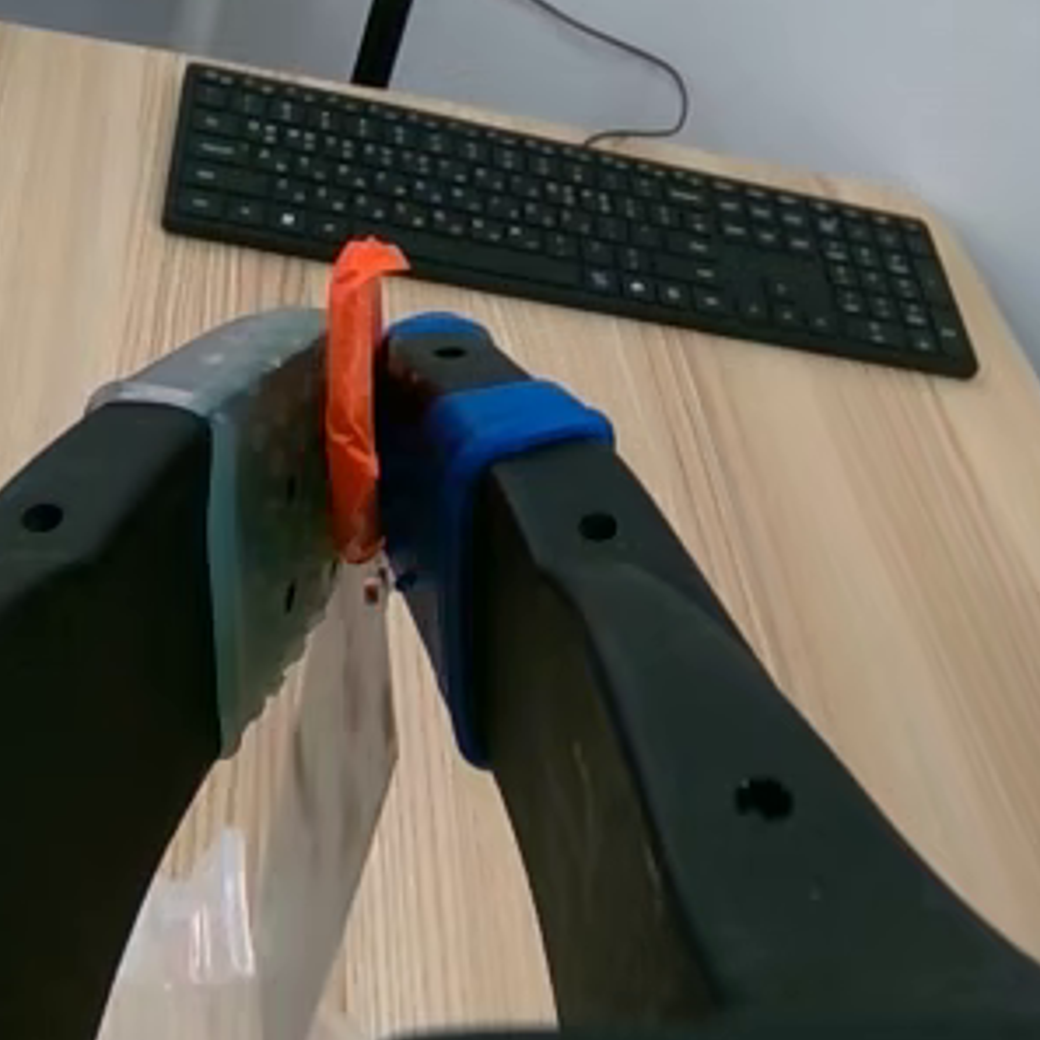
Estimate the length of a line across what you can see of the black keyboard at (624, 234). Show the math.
True size ~ 40.9 cm
Endpoints: (176, 145), (955, 301)
Size in pixels = sqrt((955 - 176)**2 + (301 - 145)**2) = 794 px
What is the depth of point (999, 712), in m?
0.54
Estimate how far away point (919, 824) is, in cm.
49.2
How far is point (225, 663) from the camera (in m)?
0.11
